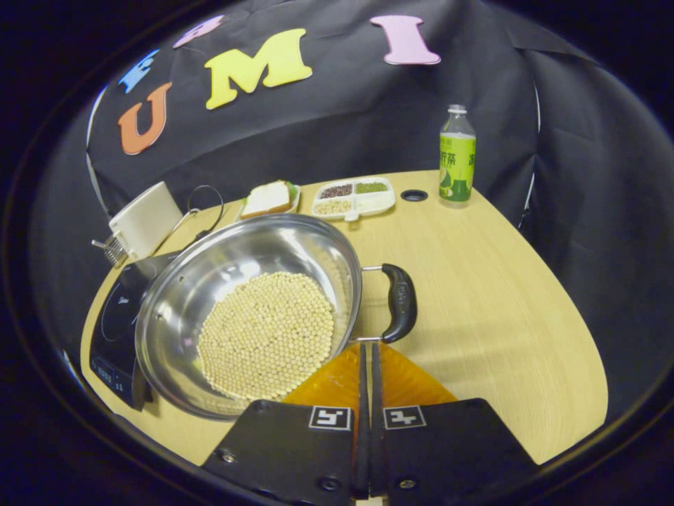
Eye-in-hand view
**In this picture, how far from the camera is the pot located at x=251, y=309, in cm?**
24.9

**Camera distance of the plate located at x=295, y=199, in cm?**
49.1

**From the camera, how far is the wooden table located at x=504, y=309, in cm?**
18.4

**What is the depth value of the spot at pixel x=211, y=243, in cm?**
29.3

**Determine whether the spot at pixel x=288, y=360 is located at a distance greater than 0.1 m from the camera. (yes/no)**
yes

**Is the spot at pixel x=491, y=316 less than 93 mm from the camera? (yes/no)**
no

